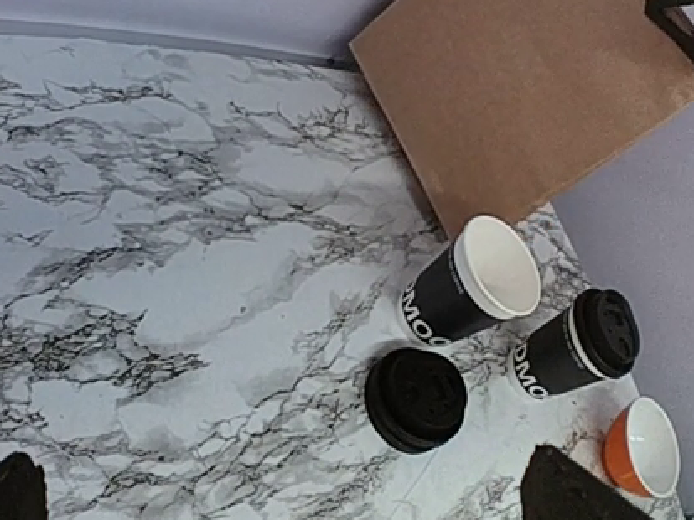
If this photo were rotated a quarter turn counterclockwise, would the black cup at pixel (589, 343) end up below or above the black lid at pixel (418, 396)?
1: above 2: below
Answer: 1: above
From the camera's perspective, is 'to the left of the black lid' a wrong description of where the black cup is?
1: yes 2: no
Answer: 1: yes
